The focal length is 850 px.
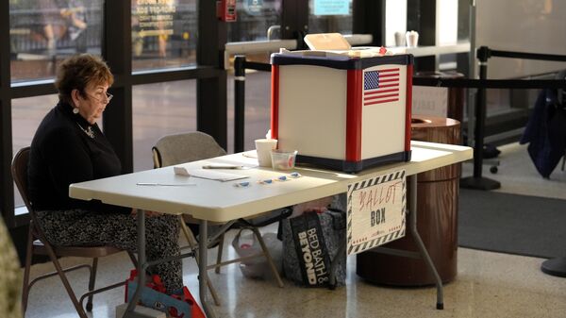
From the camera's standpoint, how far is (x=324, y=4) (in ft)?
21.8

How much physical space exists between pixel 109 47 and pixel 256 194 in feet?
8.22

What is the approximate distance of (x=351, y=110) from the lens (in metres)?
3.21

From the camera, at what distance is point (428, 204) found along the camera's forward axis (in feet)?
13.8

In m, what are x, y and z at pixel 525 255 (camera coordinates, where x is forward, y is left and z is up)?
(4.92, -1.40, -0.56)

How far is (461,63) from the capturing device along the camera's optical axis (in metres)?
8.18

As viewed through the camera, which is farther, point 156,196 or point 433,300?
point 433,300

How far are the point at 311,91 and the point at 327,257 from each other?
121 cm

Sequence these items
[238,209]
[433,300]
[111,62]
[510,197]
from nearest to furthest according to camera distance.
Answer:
1. [238,209]
2. [433,300]
3. [111,62]
4. [510,197]

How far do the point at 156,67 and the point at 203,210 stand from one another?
291cm

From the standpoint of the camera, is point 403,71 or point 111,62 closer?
point 403,71

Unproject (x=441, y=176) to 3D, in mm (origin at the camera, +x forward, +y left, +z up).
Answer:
(4230, -785, -89)

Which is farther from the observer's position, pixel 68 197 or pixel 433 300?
pixel 433 300

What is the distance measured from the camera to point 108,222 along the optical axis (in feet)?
10.8

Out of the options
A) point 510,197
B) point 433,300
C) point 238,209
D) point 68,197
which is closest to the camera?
point 238,209

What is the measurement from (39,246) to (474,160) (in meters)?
4.28

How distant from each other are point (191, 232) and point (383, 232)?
3.29 feet

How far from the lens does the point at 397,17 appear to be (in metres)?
7.37

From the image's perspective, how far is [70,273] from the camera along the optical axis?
4492 mm

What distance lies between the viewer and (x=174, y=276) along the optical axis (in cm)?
329

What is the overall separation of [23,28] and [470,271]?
2.71 meters

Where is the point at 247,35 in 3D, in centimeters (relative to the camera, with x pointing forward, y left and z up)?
(603, 25, 87)

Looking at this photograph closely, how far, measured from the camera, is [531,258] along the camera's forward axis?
4.87 metres
